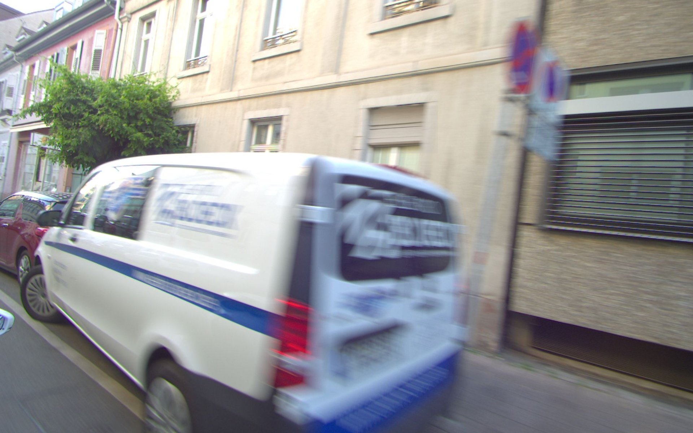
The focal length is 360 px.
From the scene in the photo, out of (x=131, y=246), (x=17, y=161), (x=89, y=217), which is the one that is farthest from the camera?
(x=17, y=161)

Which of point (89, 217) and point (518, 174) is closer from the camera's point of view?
point (89, 217)

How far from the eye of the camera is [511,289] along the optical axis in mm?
4943

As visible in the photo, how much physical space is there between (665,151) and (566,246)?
4.91ft

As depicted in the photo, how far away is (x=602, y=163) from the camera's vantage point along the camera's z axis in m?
4.38

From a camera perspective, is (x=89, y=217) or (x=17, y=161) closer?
(x=89, y=217)

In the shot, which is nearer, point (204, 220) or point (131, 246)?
point (204, 220)

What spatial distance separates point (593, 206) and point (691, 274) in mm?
1144

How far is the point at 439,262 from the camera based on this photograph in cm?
239

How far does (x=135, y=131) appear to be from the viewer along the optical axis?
340 inches

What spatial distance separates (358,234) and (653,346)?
456 cm

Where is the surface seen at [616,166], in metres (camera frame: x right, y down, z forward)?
(3.31, -0.70, 4.40)

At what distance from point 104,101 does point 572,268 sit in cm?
958

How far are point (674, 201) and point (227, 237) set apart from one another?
15.0 ft

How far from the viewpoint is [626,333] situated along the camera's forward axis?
4.04 meters

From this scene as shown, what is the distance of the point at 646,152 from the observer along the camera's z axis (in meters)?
4.29

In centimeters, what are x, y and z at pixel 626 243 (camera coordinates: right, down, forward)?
(321, 19, 410)

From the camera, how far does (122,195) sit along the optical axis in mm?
2795

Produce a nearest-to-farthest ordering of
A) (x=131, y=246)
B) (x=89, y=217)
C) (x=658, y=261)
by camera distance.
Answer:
(x=131, y=246) → (x=89, y=217) → (x=658, y=261)

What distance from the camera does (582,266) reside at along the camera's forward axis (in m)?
4.33

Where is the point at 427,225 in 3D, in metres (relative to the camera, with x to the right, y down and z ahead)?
(0.51, -0.01, 2.26)

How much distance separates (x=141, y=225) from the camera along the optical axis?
240cm

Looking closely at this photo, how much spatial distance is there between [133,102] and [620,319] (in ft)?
33.6
